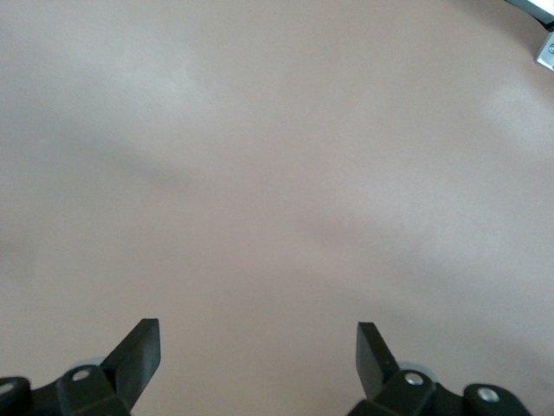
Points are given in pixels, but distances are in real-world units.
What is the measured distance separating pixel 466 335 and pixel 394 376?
0.452m

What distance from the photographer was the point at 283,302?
0.468 m

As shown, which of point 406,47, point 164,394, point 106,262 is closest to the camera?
point 406,47

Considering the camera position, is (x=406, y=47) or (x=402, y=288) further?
(x=402, y=288)

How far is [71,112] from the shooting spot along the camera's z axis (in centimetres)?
42.4

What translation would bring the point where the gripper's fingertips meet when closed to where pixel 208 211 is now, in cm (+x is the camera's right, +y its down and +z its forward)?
(-8.5, -6.3, 28.2)

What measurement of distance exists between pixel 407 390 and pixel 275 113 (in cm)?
37.5

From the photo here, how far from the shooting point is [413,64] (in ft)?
1.370

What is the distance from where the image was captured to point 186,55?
1.360 feet

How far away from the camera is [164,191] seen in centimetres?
44.2

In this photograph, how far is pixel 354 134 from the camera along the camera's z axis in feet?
1.416

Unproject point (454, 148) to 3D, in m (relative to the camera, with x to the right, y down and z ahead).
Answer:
(0.227, -0.082, 0.435)

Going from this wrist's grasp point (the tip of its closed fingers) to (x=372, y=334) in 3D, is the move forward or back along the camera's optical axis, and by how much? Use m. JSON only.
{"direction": "back", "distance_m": 0.028}

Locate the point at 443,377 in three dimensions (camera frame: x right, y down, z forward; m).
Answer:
(0.241, 0.243, 0.489)

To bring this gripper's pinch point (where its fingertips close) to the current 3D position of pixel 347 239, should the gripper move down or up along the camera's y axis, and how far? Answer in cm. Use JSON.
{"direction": "up", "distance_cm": 2.5}

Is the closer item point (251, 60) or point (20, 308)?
point (251, 60)

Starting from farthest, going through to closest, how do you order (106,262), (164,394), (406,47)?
(164,394) > (106,262) > (406,47)

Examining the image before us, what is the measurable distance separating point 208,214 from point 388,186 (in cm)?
24.1

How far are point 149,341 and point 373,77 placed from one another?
0.398 m

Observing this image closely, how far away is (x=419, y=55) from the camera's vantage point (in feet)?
1.364

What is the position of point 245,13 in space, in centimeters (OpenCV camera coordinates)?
(-4.2, -24.2, 40.7)

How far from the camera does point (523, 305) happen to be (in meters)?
0.471

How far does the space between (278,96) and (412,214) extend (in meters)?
0.235

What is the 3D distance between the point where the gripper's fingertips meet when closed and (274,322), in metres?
0.323

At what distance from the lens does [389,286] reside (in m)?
0.465

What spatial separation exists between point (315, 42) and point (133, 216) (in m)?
0.324

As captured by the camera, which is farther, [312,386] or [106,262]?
[312,386]
